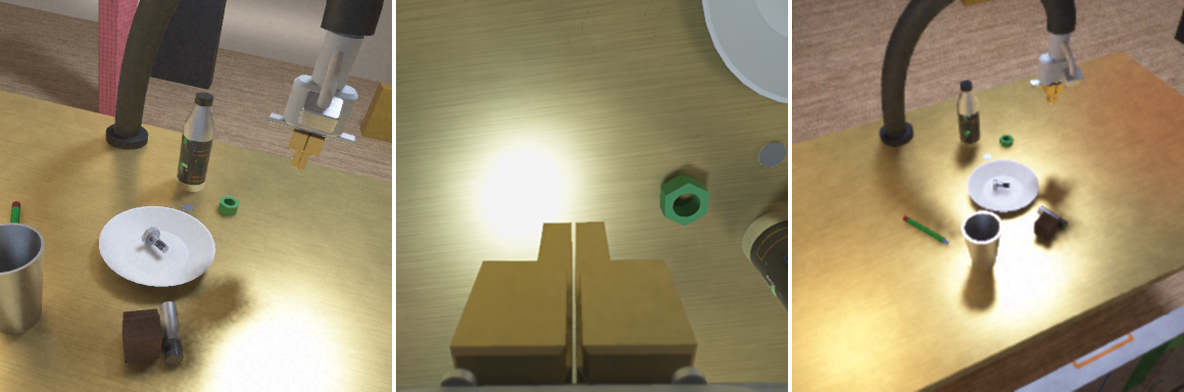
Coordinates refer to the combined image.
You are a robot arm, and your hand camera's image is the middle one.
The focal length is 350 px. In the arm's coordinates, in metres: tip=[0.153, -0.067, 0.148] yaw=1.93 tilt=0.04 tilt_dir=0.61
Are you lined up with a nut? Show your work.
Nut: at (686, 209)
Spot straight below the gripper: (571, 118)
Offset right in the picture ≈ 0.091 m
Offset up in the picture ≈ -0.071 m
Picture right, in the arm's axes = (cos(yaw), sin(yaw)) = (cos(1.93), sin(1.93)) = (-0.352, 0.936)
Picture up, in the arm's axes = (-sin(yaw), cos(yaw)) = (-0.936, -0.352)
Move = offset right · picture right + offset up · picture up = 0.091 · (-0.352, 0.936) + (-0.071) · (-0.936, -0.352) = (0.034, 0.110) m
Target = tip + move = (0.153, -0.067) + (0.034, 0.110) = (0.187, 0.043) m
Distance to move = √(0.034² + 0.110²) = 0.115 m
Lined up (within 0.02 m)? 0.115 ≥ 0.02, so no
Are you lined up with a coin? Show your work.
Coin: at (772, 154)
Spot straight below the gripper: (571, 118)
Offset right in the picture ≈ 0.150 m
Offset up in the picture ≈ -0.028 m
Picture right, in the arm's axes = (cos(yaw), sin(yaw)) = (cos(1.93), sin(1.93)) = (-0.352, 0.936)
Picture up, in the arm's axes = (-sin(yaw), cos(yaw)) = (-0.936, -0.352)
Move = offset right · picture right + offset up · picture up = 0.150 · (-0.352, 0.936) + (-0.028) · (-0.936, -0.352) = (-0.027, 0.150) m
Target = tip + move = (0.153, -0.067) + (-0.027, 0.150) = (0.126, 0.083) m
Distance to move = √((-0.027)² + 0.150²) = 0.152 m
Lined up (within 0.02 m)? 0.152 ≥ 0.02, so no
